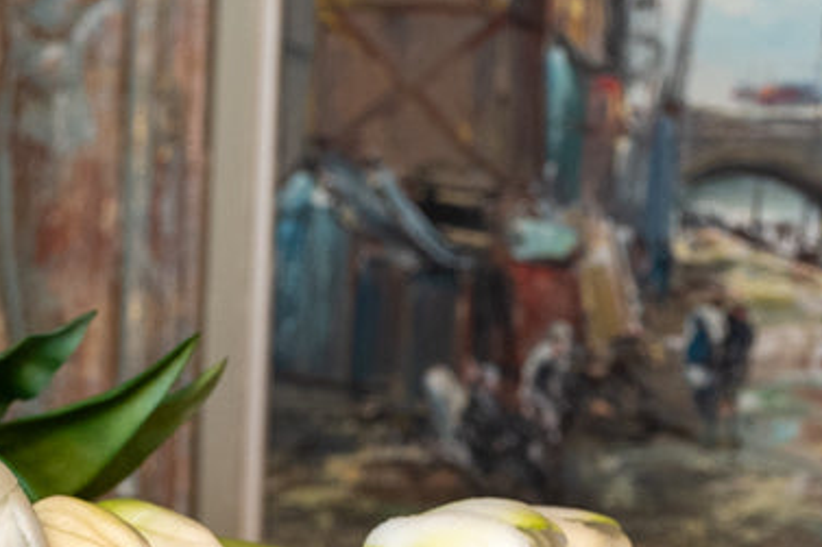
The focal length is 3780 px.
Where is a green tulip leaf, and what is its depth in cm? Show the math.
Location: (103, 430)
Endpoints: (18, 473), (221, 371)
Size in the image = sqrt((221 - 18)^2 + (473 - 371)^2) = 227 px
Actual size ≈ 5.5 cm
Distance = focal length * actual size / size in the image = 3780 * 5.5 / 227 = 91.6 cm
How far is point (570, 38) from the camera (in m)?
1.190
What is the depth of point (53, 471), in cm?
92.0
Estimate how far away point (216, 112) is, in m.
1.224
